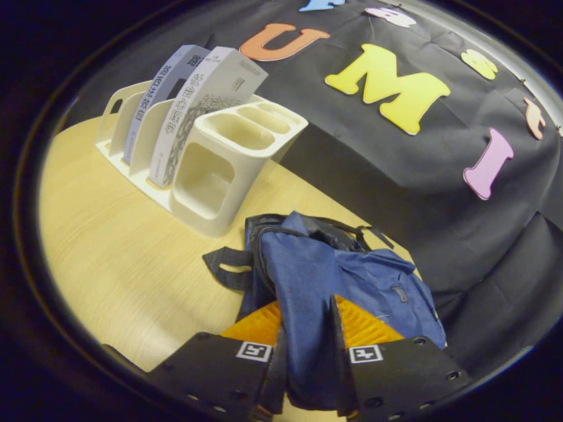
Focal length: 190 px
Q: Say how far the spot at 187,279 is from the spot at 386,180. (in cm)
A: 59.7 cm
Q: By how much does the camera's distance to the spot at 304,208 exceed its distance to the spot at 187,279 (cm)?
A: 27.1 cm
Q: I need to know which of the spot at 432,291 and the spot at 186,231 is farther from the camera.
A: the spot at 432,291
